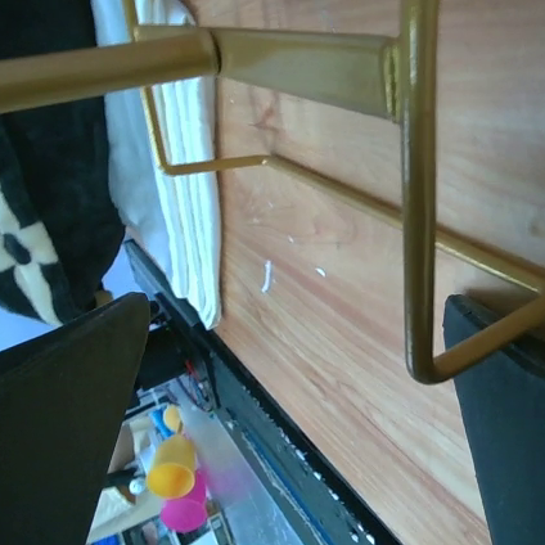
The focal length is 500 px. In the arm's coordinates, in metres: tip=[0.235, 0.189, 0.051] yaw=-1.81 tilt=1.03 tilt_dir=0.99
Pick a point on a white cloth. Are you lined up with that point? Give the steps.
White cloth: pixel (172, 212)
Going straight down, the gripper lands at: (400, 263)
Gap right in the picture: about -0.197 m
Gap up in the picture: about -0.069 m (measured in the arm's xy plane; from this camera angle, the point appears above the landing spot)
Picture right, in the arm's axes = (cos(yaw), sin(yaw)) = (cos(-1.81), sin(-1.81)) = (-0.237, -0.972)
Picture up, in the arm's axes = (-sin(yaw), cos(yaw)) = (0.972, -0.237)
Move = gap right * picture right + gap up * picture up = -0.197 * (-0.237, -0.972) + (-0.069) * (0.972, -0.237) = (-0.020, 0.208) m
Target = tip + move = (0.235, 0.189) + (-0.020, 0.208) = (0.215, 0.397) m
Distance to move = sqrt((-0.020)^2 + 0.208^2) = 0.209 m
Lined up (within 0.02 m)? 0.209 >= 0.02, so no
